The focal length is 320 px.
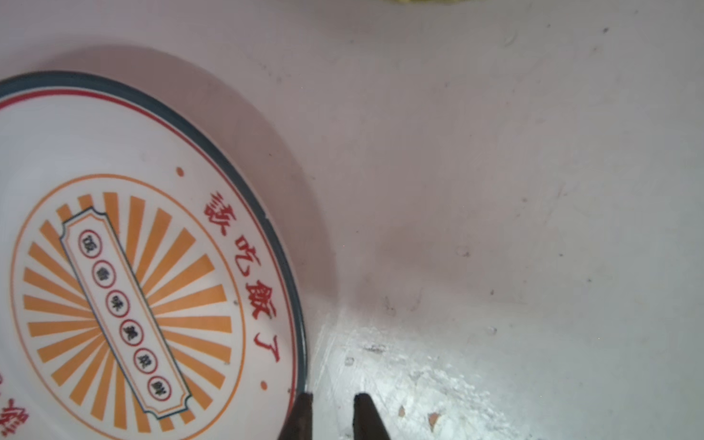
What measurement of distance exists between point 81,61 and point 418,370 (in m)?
0.17

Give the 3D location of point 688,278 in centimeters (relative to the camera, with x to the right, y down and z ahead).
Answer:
(10.4, 1.7, 10.6)

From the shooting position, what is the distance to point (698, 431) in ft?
0.37

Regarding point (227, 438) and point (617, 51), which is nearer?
point (617, 51)

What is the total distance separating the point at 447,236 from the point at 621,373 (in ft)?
0.24

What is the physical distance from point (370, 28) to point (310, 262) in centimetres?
7.6

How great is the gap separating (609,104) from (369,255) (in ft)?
0.28

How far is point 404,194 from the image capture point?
111mm

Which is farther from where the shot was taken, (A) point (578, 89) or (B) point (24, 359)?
(B) point (24, 359)

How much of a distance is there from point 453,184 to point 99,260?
0.14 metres

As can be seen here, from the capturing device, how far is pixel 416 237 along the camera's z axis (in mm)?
113

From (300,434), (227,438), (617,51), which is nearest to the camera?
(300,434)

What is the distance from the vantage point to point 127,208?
0.390 feet

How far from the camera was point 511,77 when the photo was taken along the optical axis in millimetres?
103

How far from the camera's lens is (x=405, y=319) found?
11.7cm

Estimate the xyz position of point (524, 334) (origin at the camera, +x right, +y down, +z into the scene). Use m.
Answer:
(0.059, 0.037, 0.114)

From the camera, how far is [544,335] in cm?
11.3

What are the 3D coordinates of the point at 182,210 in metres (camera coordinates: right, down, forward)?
(-0.065, -0.003, 0.118)

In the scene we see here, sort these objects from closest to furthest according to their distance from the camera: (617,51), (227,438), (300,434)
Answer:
1. (300,434)
2. (617,51)
3. (227,438)

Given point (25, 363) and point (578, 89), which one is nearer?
point (578, 89)

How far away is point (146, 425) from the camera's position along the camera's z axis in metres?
0.13

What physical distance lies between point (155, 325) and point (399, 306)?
9.8cm

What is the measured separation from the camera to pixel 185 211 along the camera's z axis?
11.8 cm
